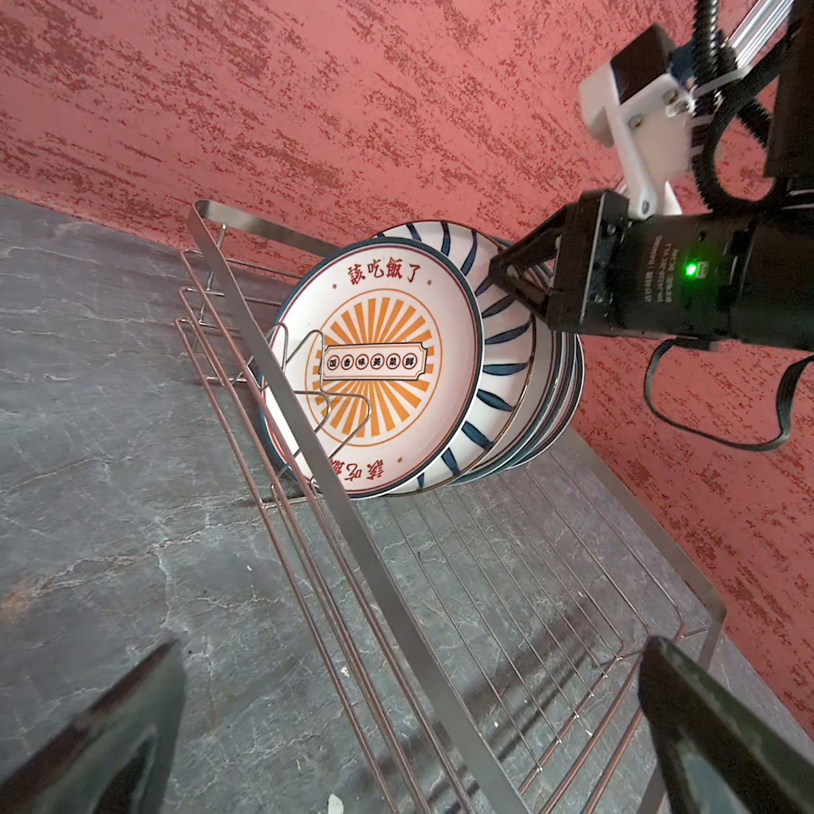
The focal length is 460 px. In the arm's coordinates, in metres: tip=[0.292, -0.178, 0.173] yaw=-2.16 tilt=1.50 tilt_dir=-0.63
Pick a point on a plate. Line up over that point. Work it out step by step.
Plate: at (378, 320)
Spot straight below the gripper: below the picture
Offset right in the picture: about 0.001 m
Offset up in the picture: about 0.267 m
Picture right, in the arm's axes = (cos(yaw), sin(yaw)) = (cos(-2.16), sin(-2.16)) = (-0.556, -0.831)
Picture up, in the arm's axes = (-sin(yaw), cos(yaw)) = (0.831, -0.556)
Move = offset right * picture right + offset up * picture up = 0.001 * (-0.556, -0.831) + 0.267 * (0.831, -0.556) = (0.221, -0.149) m
New position = tip + move = (0.292, -0.178) + (0.221, -0.149) = (0.513, -0.327) m
Distance to move = sqrt(0.221^2 + (-0.149)^2) = 0.267 m
Lined up before the move (within 0.02 m)? 0.267 >= 0.02, so no
